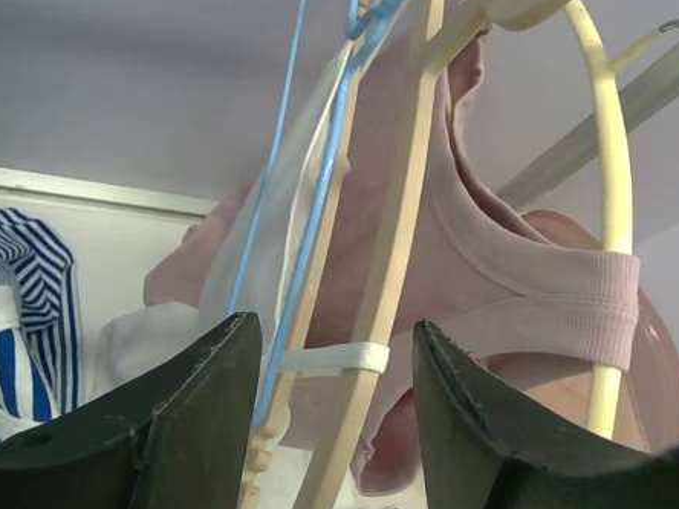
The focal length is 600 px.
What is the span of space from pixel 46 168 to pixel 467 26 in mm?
544

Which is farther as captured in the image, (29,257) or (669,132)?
(669,132)

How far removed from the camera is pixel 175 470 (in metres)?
0.084

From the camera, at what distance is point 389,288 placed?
7.95 inches

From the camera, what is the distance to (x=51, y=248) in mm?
574

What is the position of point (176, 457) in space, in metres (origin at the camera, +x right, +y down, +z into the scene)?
(-0.023, 0.029, 0.085)

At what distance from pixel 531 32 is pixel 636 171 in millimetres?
343

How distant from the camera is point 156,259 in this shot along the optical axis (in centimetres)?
65.3

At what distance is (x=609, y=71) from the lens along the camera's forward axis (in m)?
0.254

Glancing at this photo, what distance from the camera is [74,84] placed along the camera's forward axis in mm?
527

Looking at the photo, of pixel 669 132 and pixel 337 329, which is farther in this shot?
pixel 669 132

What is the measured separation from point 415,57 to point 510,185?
0.478 ft

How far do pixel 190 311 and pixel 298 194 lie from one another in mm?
302

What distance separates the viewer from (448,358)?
111 millimetres

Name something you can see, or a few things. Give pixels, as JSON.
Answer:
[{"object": "tan wooden hanger", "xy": [381, 239]}]

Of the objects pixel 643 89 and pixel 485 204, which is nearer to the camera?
pixel 643 89

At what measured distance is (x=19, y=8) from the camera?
445 millimetres

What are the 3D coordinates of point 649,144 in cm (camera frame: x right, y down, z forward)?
(36.0, -12.8, 68.7)
